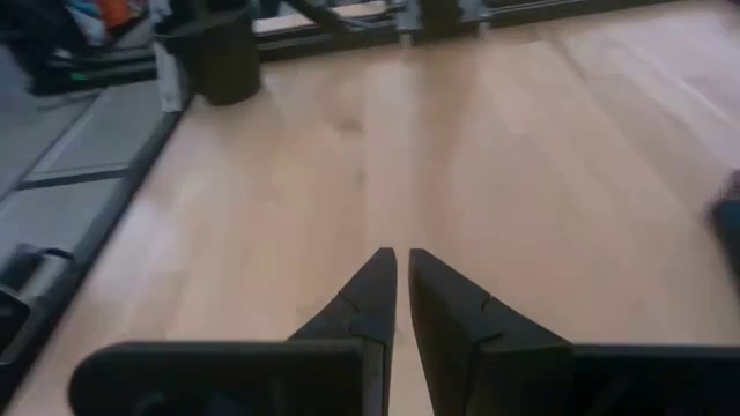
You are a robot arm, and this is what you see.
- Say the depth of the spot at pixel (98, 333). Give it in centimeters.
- Around 27.1 centimeters
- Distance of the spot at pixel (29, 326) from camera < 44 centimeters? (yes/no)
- Yes
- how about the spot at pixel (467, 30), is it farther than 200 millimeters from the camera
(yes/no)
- Yes
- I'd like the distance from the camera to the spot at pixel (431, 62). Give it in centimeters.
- Around 47.9 centimeters
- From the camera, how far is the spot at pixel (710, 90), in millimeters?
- Around 358 millimeters
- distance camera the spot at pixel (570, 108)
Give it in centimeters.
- Around 37.1 centimeters
